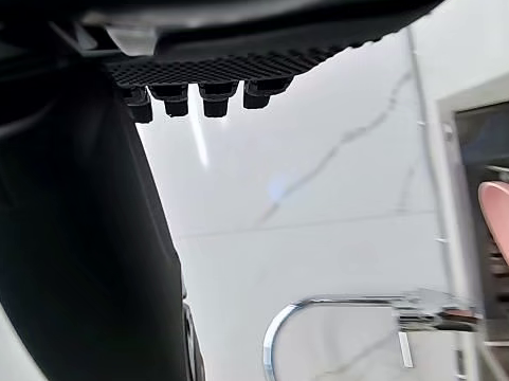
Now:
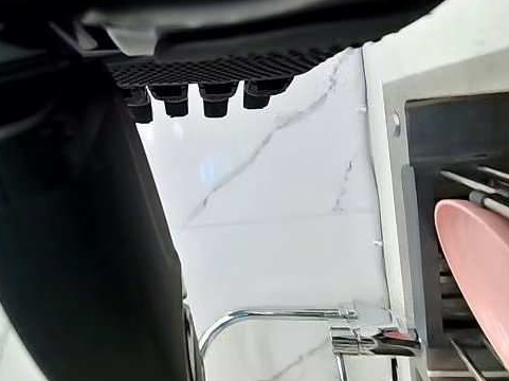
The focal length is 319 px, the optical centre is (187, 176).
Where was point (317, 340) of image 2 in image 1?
[383, 332]
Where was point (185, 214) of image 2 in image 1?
[257, 217]
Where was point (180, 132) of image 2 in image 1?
[255, 145]
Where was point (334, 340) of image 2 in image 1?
[398, 319]
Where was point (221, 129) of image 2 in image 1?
[291, 142]
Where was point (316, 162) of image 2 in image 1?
[379, 169]
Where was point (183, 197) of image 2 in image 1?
[257, 200]
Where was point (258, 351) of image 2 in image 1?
[326, 342]
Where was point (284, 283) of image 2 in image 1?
[350, 278]
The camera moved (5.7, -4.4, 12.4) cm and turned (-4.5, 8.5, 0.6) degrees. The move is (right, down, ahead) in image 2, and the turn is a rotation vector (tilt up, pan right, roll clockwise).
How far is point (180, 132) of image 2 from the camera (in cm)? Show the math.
Same point in image 1: (255, 145)
Lens distortion: small
With the camera's turn undone = (255, 145) rotated by (4.5, -8.5, -0.6) degrees = (207, 120)
Disparity in x = 207 − 180 = 27 px
Pixels from centre = 207 − 187 = 20 px
Depth = (focal length × move right − pixels from centre × move ahead) ÷ disparity = (319 × 5.7 − 20 × 12.4) ÷ 27 = (1818.3 − 248) ÷ 27 = 1570.3 ÷ 27 = 58.2 cm
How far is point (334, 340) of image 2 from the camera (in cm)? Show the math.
Same point in image 1: (398, 319)
Lens distortion: small
With the camera's turn undone = (398, 319) rotated by (4.5, -8.5, -0.6) degrees = (332, 278)
Disparity in y = 278 − 340 = -62 px
Pixels from centre = 278 − 176 = 102 px
Depth = (focal length × move down − pixels from centre × move ahead) ÷ disparity = (319 × (-4.4) − 102 × 12.4) ÷ (-62) = (-1403.6 − 1264.8) ÷ (-62) = -2668.4 ÷ (-62) = 43.0 cm
